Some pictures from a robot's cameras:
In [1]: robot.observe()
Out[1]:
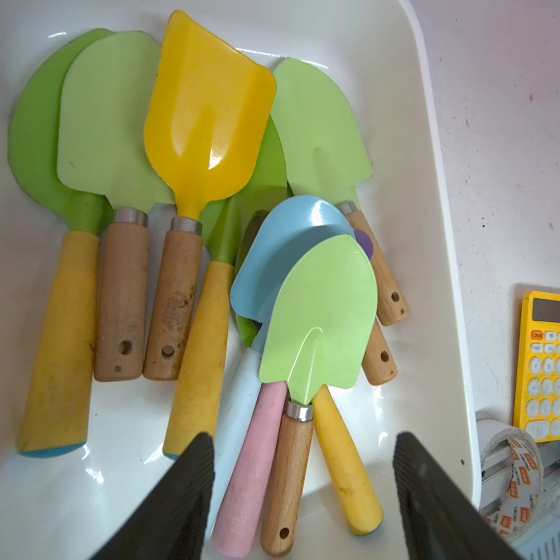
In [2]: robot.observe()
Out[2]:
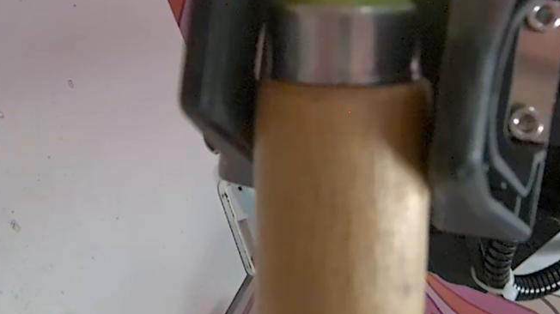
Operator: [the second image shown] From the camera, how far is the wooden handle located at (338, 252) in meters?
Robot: 0.069 m
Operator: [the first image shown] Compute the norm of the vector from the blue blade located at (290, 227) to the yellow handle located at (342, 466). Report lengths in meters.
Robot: 0.150 m
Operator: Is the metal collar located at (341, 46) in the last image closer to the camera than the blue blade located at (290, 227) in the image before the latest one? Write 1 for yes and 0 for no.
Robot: 1
